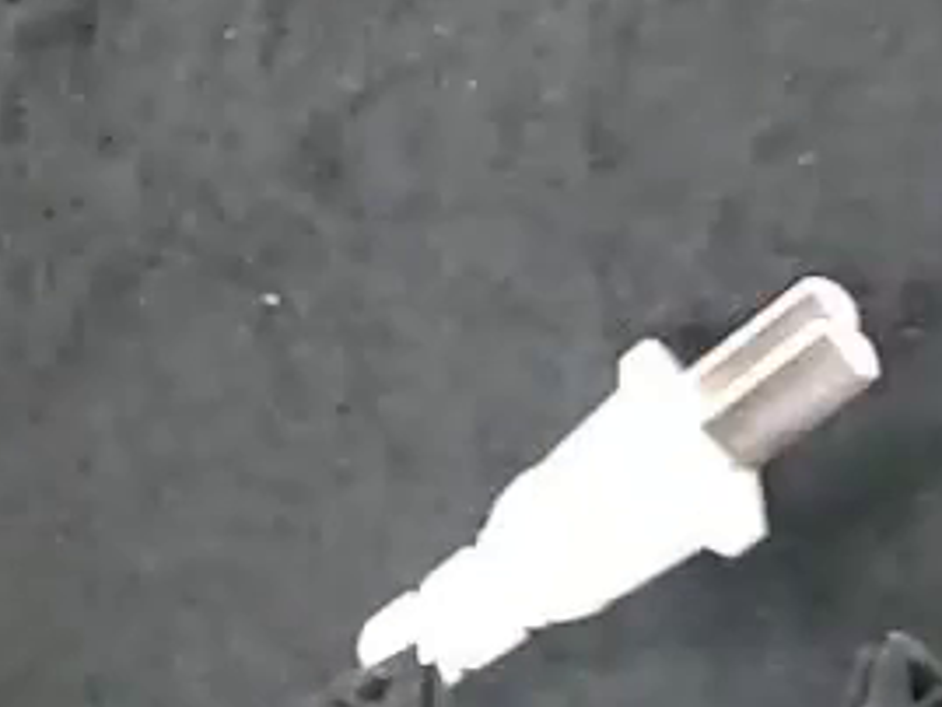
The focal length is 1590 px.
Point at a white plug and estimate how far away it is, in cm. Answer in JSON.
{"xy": [646, 488], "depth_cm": 13.6}
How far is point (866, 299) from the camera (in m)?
0.141
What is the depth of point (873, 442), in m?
0.142
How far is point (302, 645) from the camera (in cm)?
15.4
